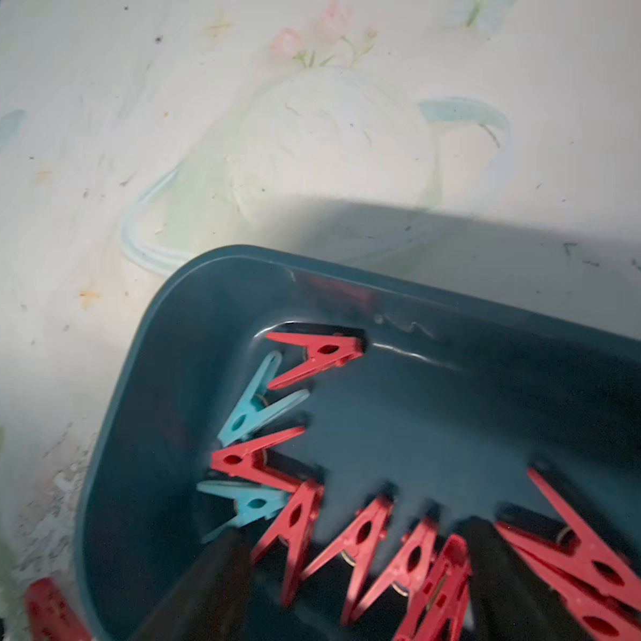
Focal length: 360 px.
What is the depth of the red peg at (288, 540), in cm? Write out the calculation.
True size: about 2.4 cm
Edges: (263, 533), (308, 546)
Size in the image = sqrt((308 - 263)^2 + (546 - 533)^2) = 47 px
Depth = focal length * true size / size in the image = 360 * 2.4 / 47 = 18.4 cm
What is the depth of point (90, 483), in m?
0.157
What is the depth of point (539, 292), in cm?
17.8
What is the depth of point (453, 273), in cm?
19.3
